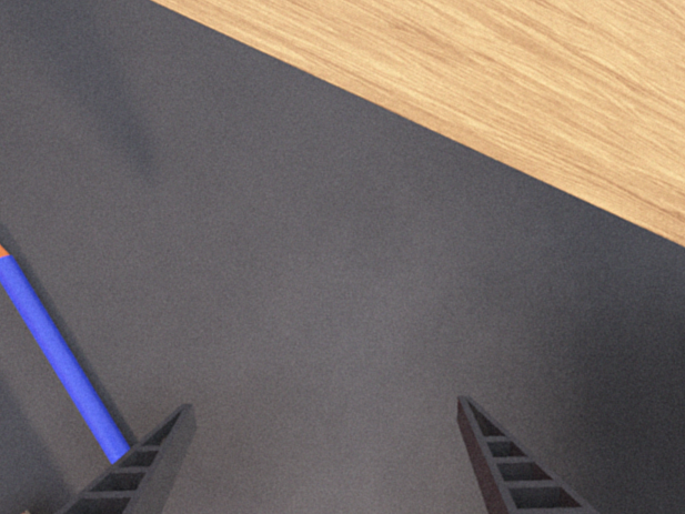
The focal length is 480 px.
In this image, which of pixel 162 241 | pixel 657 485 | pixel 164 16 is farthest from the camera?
pixel 657 485

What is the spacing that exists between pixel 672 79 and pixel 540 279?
159.5 cm

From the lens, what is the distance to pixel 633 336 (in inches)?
12.25

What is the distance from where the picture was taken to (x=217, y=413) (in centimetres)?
21.7

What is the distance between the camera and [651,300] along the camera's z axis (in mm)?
323

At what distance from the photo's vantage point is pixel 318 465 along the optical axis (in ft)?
0.746

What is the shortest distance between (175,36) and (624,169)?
139.6 centimetres

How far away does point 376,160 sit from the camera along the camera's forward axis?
274 millimetres

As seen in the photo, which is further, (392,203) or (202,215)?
(392,203)

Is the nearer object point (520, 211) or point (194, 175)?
point (194, 175)

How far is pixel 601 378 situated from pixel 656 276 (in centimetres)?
8.9

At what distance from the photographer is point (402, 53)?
115.9 centimetres

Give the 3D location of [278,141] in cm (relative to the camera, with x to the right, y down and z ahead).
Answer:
(-3.5, -6.2, 25.6)

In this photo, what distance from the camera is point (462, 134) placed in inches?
45.99

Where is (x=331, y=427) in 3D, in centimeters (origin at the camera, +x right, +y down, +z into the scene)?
(-0.5, 8.4, 23.3)

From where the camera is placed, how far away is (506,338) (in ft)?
0.913

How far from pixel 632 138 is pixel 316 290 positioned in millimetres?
1448
